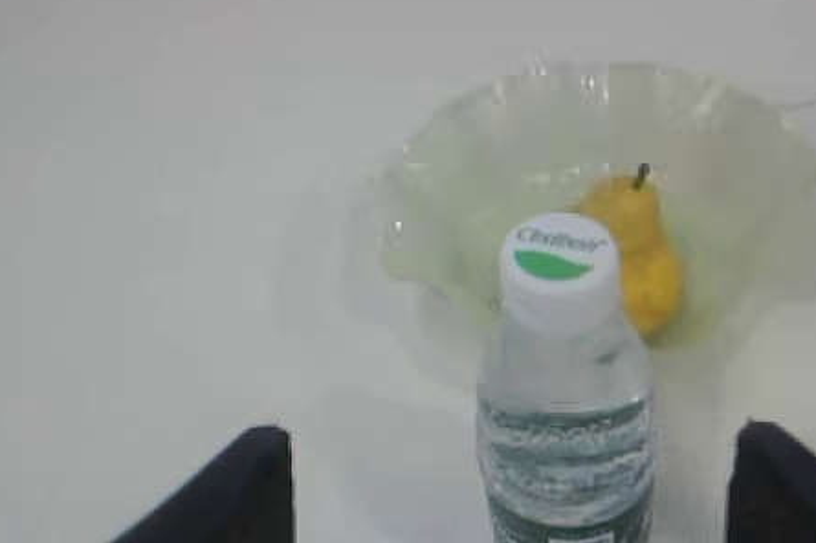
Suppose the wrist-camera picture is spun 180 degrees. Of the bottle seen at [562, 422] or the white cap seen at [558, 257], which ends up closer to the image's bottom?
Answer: The white cap
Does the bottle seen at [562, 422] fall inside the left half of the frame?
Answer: No
